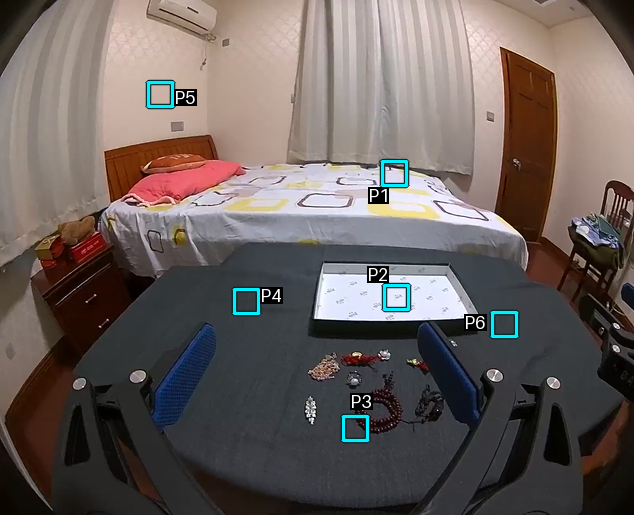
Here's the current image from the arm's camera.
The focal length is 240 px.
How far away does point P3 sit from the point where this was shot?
25.7 cm.
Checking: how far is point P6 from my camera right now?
39.2 cm.
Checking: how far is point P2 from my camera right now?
50.1 cm.
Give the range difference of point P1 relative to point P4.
121.2 cm.
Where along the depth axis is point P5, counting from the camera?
132.5 cm.
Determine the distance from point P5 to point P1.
199.1 cm.
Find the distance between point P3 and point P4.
34.0 cm.
